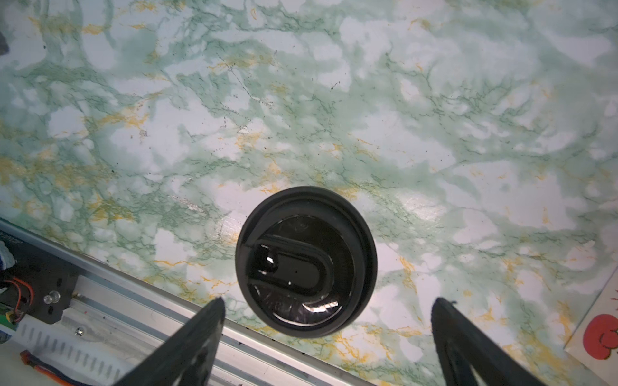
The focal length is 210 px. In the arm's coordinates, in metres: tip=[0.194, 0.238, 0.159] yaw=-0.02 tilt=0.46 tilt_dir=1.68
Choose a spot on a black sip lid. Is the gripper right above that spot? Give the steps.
Black sip lid: at (305, 261)
Spot straight below the gripper: (326, 284)
Error right in the image ≈ -0.011 m
Error up in the image ≈ 0.012 m
Image right, in the arm's axes = (cos(yaw), sin(yaw)) = (cos(-0.02), sin(-0.02)) = (1.000, -0.020)
Image up, in the arm's axes = (-sin(yaw), cos(yaw)) = (0.020, 1.000)
Move = error right · image right + error up · image up = -0.011 · (1.000, -0.020) + 0.012 · (0.020, 1.000) = (-0.011, 0.012) m
New position = tip + move = (0.194, 0.238) + (-0.011, 0.012) = (0.183, 0.250) m
Length of the move = √((-0.011)² + 0.012²) = 0.016 m
Lined up (within 0.02 m)? 0.016 < 0.02, so yes
